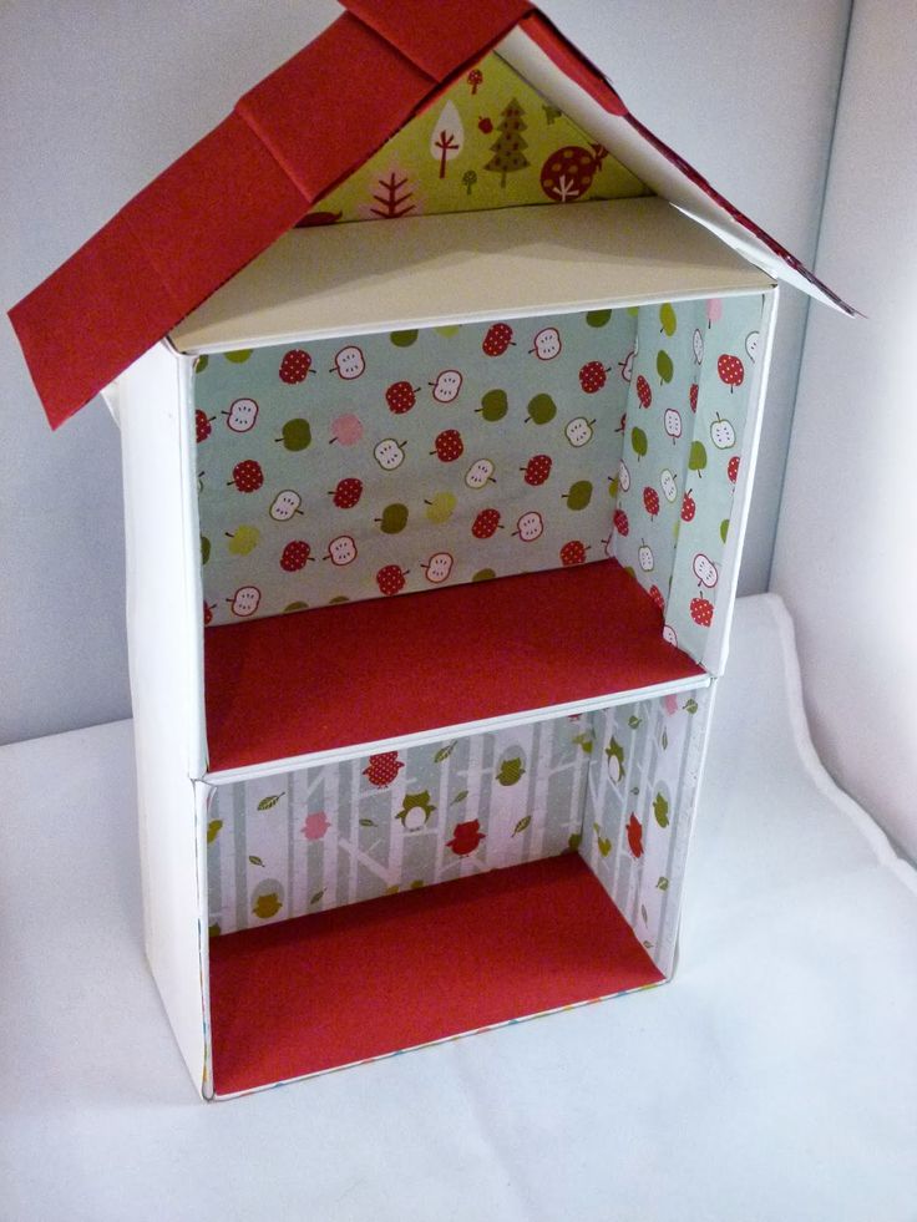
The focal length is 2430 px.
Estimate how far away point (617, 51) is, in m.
1.019
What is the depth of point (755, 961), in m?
1.039
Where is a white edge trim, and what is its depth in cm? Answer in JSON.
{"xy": [454, 731], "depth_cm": 91.1}
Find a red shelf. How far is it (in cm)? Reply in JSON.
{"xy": [429, 662], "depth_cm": 94.7}
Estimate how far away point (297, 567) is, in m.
0.970
